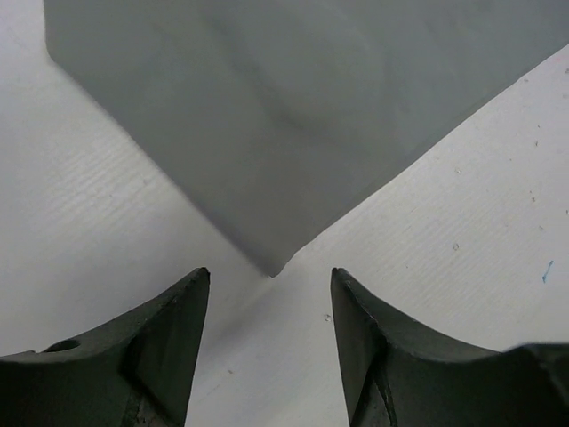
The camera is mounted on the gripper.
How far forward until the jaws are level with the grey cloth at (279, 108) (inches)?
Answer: Around 3.1 inches to go.
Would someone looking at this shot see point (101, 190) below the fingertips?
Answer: No.
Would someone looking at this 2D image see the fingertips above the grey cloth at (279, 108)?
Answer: No.
